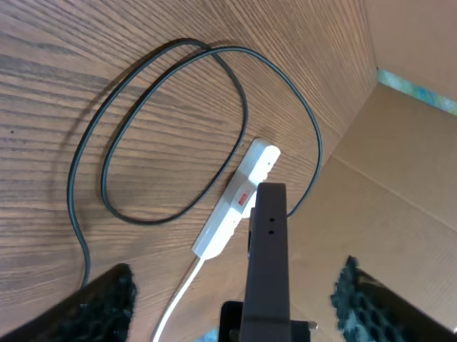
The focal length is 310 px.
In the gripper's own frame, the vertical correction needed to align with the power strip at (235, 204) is 16 cm down.
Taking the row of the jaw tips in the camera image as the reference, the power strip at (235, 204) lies above it.
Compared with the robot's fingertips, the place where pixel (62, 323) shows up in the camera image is lower.
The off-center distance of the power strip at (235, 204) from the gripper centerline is 1 cm left.
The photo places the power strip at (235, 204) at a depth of 43 cm.
